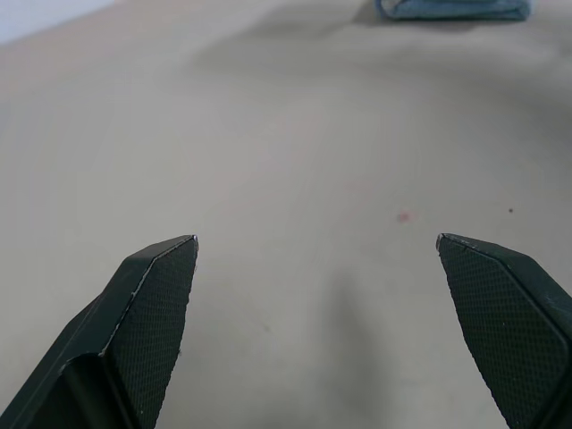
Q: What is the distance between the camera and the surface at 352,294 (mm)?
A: 144 mm.
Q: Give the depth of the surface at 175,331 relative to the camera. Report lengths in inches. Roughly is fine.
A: 3 in.
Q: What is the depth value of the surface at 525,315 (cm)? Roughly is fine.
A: 7 cm.
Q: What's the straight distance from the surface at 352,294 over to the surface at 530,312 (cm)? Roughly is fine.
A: 8 cm.
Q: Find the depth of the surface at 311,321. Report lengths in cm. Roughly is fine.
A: 14 cm.
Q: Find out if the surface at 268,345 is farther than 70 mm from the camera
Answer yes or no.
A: Yes.
